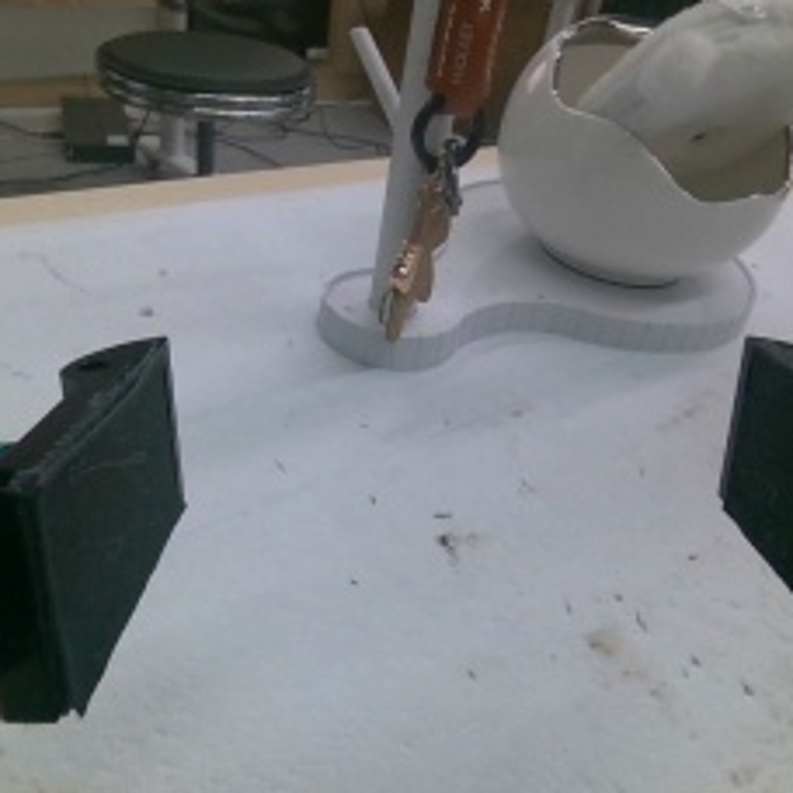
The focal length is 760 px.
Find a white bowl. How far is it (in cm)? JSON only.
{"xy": [638, 227], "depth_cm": 32.1}
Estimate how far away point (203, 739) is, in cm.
16.7
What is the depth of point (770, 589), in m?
0.231
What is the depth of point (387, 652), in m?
0.192
